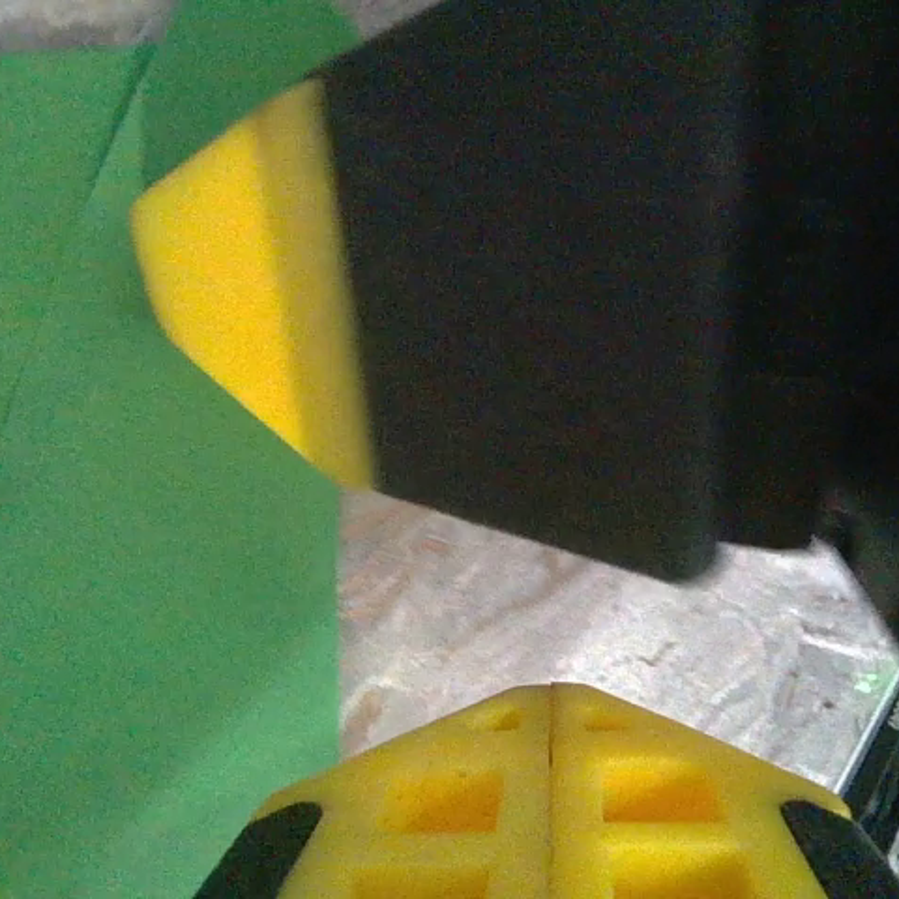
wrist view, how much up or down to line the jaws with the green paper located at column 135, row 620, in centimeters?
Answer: 1.3 centimetres up
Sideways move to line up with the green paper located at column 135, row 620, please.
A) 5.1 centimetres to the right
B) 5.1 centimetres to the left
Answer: B
